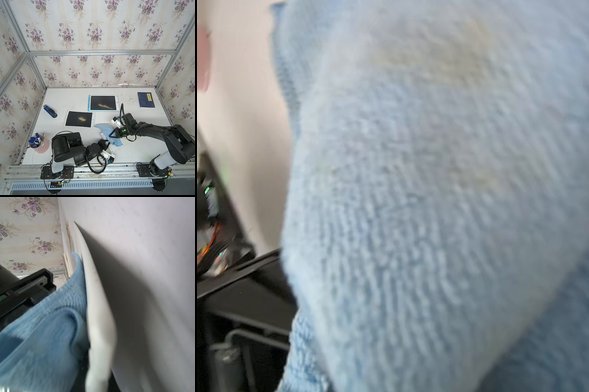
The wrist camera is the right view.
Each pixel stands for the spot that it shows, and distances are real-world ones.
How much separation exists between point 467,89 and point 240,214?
347 millimetres

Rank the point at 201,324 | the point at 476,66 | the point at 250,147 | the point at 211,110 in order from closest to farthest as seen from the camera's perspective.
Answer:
the point at 476,66, the point at 201,324, the point at 250,147, the point at 211,110

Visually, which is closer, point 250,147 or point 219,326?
point 219,326

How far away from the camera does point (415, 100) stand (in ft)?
0.180

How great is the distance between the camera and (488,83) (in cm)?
5.4

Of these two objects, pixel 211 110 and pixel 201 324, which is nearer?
pixel 201 324

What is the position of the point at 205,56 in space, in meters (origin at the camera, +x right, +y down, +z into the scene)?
(-0.263, -0.182, 0.359)

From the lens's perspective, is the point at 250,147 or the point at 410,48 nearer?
the point at 410,48

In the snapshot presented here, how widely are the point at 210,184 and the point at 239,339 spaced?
0.333 meters

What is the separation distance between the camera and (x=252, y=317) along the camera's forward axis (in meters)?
0.120

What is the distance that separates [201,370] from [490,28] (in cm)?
16.7

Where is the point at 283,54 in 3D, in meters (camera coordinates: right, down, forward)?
(-0.036, -0.043, 0.086)

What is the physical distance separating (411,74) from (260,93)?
9.52 inches

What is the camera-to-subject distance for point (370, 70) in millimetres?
59

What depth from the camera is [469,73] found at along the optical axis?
5.5 cm

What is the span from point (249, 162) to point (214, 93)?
160 mm

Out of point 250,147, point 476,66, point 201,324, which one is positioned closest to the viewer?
point 476,66

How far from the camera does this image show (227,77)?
318 mm

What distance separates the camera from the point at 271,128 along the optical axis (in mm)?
240

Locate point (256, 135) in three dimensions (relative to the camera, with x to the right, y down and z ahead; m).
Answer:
(-0.137, -0.057, 0.267)

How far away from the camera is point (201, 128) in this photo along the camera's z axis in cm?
44.6

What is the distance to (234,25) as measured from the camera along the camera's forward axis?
0.916ft

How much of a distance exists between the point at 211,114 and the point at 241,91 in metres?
0.144
